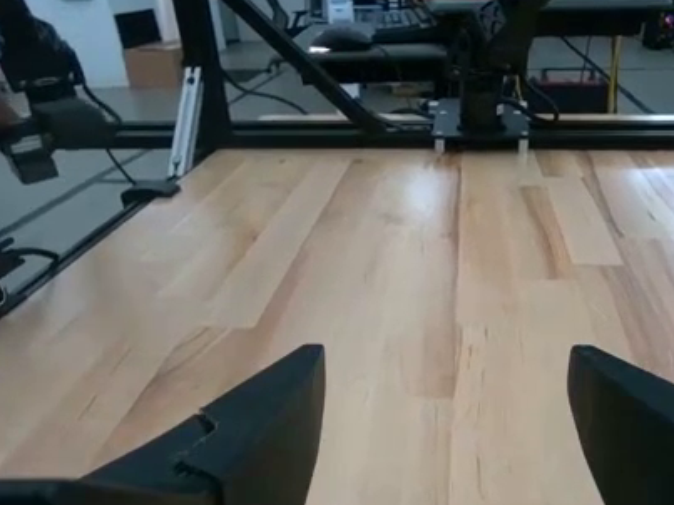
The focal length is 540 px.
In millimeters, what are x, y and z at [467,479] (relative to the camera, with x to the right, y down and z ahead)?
(64, 111, 253)

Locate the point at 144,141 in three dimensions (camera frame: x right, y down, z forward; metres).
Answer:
(-0.263, -0.154, 0.793)

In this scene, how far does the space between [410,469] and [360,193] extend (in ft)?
1.218

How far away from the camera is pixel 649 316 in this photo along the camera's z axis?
35.1cm

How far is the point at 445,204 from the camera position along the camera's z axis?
547mm

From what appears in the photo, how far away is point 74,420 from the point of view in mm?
320

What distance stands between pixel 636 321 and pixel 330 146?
1.604 ft

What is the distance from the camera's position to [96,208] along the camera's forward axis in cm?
60.8

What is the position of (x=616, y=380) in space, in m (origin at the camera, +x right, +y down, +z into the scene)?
(0.045, 0.021, 0.082)

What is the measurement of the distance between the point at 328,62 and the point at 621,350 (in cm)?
88.7

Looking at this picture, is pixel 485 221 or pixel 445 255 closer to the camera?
pixel 445 255

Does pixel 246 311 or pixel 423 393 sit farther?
pixel 246 311

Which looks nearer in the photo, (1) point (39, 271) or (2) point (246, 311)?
(2) point (246, 311)

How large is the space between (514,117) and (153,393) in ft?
1.899

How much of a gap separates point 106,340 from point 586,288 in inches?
13.64

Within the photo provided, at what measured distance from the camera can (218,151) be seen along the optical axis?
0.761m

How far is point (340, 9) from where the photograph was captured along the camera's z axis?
10.496 ft

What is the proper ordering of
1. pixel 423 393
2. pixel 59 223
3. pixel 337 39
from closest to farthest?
pixel 423 393, pixel 59 223, pixel 337 39

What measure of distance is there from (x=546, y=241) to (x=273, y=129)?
0.450m

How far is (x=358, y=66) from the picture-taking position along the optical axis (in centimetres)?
107.3

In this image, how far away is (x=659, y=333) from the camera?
0.334 metres

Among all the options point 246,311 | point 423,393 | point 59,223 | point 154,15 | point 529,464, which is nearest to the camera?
point 529,464

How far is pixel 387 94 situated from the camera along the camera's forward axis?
1106 mm
